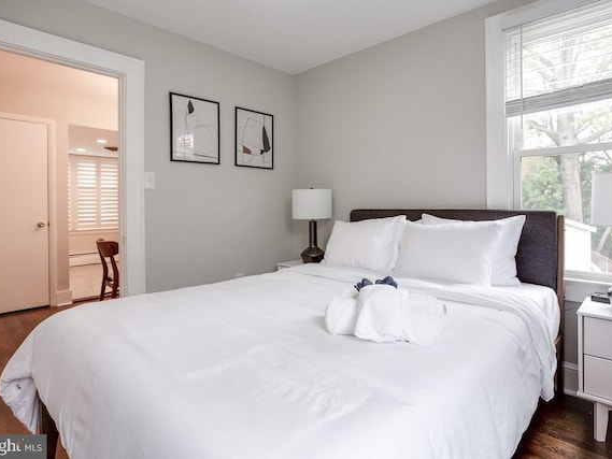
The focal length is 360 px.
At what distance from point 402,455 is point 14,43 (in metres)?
2.94

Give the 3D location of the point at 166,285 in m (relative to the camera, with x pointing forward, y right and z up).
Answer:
(3.02, -1.15, -0.46)

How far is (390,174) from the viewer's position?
3081mm

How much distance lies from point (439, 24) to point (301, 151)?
1728mm

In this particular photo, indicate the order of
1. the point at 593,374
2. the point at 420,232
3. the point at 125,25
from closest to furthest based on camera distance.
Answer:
the point at 593,374, the point at 420,232, the point at 125,25

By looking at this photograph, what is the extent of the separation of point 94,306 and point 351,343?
1216mm

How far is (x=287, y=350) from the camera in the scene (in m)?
1.14

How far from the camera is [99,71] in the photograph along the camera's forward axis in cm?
262

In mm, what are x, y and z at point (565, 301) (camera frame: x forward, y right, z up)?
(2190, 1607, -446)

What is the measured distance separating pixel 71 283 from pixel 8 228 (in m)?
1.82

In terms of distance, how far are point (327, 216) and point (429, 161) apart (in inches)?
41.3

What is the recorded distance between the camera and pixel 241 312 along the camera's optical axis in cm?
157

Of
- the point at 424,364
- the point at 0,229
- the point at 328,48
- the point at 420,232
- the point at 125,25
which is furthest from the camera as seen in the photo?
the point at 0,229

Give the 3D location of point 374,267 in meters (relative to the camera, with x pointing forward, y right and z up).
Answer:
(2.53, 0.49, -0.26)

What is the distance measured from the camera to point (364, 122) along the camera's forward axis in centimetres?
326

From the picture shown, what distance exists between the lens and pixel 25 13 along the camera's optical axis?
2296 millimetres

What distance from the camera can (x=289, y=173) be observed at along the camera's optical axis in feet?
12.9

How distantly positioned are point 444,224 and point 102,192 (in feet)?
25.2

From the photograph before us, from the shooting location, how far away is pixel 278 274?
2477 millimetres

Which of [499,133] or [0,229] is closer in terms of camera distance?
[499,133]

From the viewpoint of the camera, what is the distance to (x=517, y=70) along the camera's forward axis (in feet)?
7.79

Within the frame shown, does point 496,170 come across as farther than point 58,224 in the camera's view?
No
